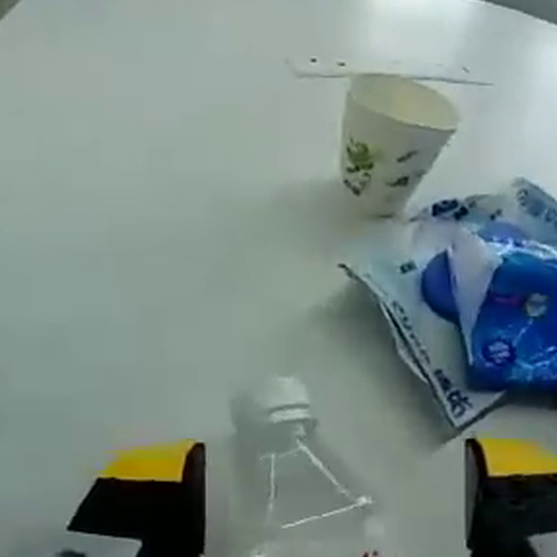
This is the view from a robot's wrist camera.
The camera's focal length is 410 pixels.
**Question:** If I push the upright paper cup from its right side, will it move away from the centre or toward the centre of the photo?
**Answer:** Toward the centre.

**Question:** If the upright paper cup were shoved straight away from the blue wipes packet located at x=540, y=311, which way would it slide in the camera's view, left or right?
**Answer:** Left.

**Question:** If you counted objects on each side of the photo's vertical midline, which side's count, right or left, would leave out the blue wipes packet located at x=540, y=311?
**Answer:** Left.

